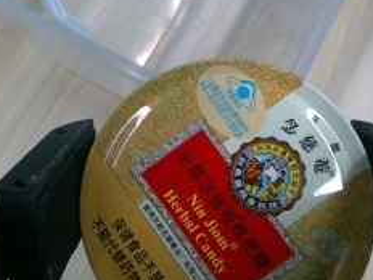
### At what distance from the camera does the round candy tin at (227, 192) appear?
A. 7.6 centimeters
B. 3.7 centimeters
A

### What distance is the point at (367, 245) from the camera at?
A. 7.7 centimeters
B. 3.7 centimeters
A

### Tell me if the point at (199, 94) is nearer to the camera than 20 centimeters.
A. Yes
B. No
A

### From the camera's point of view, which is nearer: the point at (120, 71) or the point at (254, 145)?
A. the point at (254, 145)
B. the point at (120, 71)
A

### The point at (177, 174) — depth?
A. 2.2 centimeters
B. 4.1 centimeters
C. 7.6 centimeters
C

